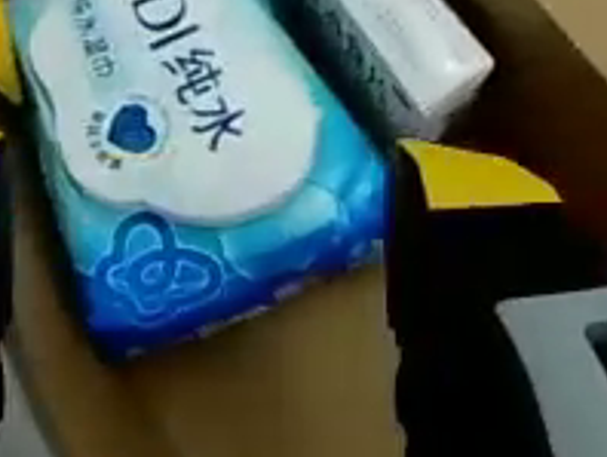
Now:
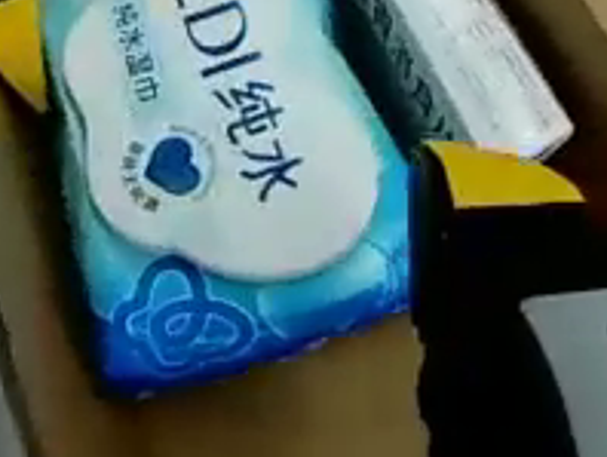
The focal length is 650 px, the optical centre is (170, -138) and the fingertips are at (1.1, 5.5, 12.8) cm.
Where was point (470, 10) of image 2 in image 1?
out of view
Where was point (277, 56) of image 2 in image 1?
[215, 26]
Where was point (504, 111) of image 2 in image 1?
[425, 52]
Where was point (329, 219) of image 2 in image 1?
[275, 161]
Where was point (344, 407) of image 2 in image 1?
[323, 357]
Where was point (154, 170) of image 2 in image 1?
[116, 134]
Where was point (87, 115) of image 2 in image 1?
[54, 96]
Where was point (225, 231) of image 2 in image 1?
[183, 181]
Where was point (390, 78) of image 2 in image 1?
[323, 37]
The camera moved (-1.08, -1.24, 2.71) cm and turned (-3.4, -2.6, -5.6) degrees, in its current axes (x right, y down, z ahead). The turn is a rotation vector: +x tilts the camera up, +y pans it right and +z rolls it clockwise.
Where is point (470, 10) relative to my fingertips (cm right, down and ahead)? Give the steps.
In image 1: out of view, so can't triangulate
Depth by eye ≈ 16.5 cm
Right of the camera ≈ 8.4 cm
Down from the camera ≈ 4.1 cm
From the fingertips = (right, down, depth) - fingertips = (8.4, 4.1, 16.5) - (1.1, 5.5, 12.8) = (7.3, -1.4, 3.7) cm
Between the fingers? no
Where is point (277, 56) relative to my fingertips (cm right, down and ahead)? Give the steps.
In image 1: (215, 26)
Lens distortion: small
Without the rotation = (215, 26) rotated by (3.4, 2.6, 5.6) degrees = (230, -9)
Parallax in y = -9 - 56 = -65 px
Pixels from centre = -9 - (-138) = 129 px
Depth = (focal length × move down - pixels from centre × move ahead) / parallax = (650 × (-1.24) - 129 × 2.71) / (-65) = (-806 - 349.59) / (-65) = -1155.59 / (-65) = 17.8 cm
Right of the camera ≈ 3.1 cm
Down from the camera ≈ 5.5 cm
From the fingertips = (right, down, depth) - fingertips = (3.1, 5.5, 17.8) - (1.1, 5.5, 12.8) = (2.0, 0.0, 5.0) cm
Between the fingers? no
